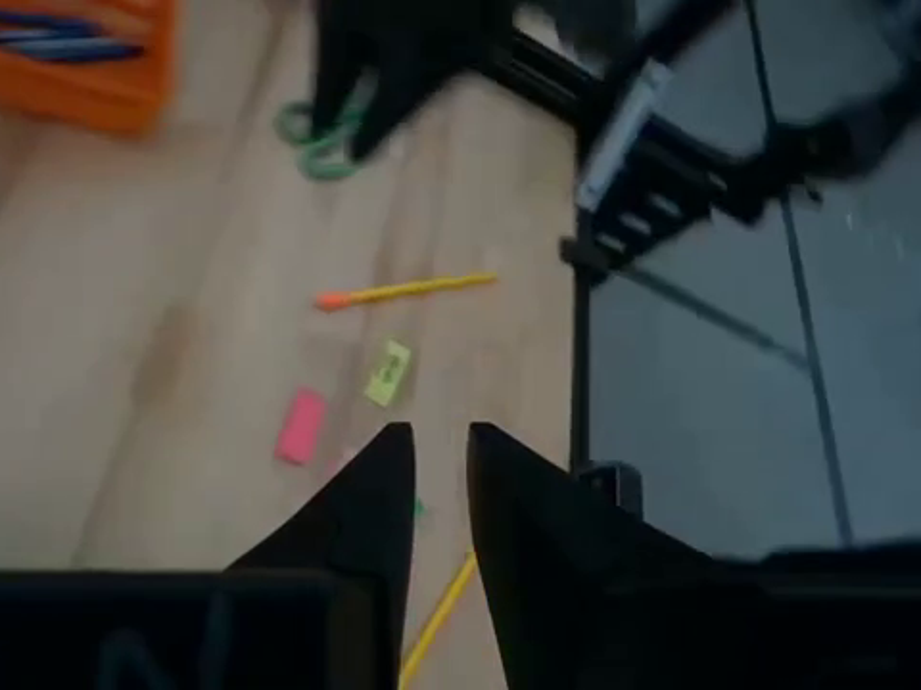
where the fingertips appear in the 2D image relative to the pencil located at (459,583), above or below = above
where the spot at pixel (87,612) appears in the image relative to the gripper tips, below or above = below
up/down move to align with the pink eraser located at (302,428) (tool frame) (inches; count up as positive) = -5
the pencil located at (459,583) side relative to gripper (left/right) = right
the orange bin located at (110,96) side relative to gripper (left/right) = left
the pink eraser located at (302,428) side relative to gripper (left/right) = left
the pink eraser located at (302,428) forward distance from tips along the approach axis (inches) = 11
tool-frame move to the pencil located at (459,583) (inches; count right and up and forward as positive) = [1, -9, 10]
